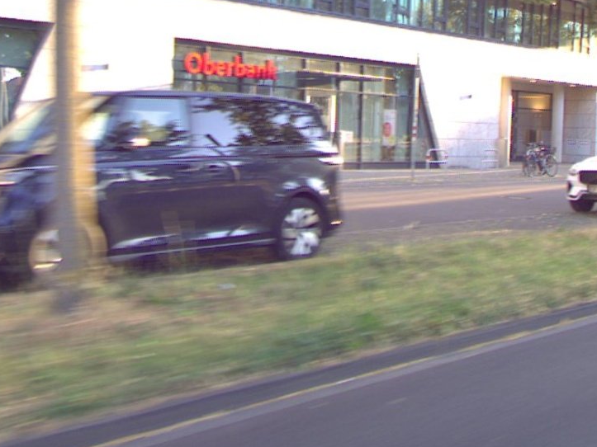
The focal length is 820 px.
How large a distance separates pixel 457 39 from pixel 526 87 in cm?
897

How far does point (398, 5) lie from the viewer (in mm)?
27209

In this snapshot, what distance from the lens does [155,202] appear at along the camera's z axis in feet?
26.3

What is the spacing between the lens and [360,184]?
67.2 ft

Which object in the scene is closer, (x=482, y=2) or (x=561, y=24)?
(x=482, y=2)

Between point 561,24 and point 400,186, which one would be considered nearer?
point 400,186

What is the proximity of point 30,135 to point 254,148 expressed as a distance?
2471mm

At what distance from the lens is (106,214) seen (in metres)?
7.64

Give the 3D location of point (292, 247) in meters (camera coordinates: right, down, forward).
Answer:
(-0.07, 0.26, 9.33)

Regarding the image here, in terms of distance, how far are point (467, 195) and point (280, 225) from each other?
405 inches

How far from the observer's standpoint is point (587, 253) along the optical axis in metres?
9.34

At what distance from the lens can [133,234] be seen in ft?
25.8

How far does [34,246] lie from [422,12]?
80.8 ft

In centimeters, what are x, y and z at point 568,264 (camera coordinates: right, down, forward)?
(272, 38, 851)

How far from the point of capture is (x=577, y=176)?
54.3ft

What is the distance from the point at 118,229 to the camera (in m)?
7.79

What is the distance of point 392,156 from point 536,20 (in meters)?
12.3

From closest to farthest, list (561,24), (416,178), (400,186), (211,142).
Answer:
1. (211,142)
2. (400,186)
3. (416,178)
4. (561,24)

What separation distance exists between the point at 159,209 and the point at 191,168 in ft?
1.77

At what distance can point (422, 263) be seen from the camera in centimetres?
849

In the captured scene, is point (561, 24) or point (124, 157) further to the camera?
point (561, 24)

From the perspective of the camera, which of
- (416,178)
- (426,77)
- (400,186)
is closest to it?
(400,186)

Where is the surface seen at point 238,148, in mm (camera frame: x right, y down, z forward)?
(-647, -777, 8693)
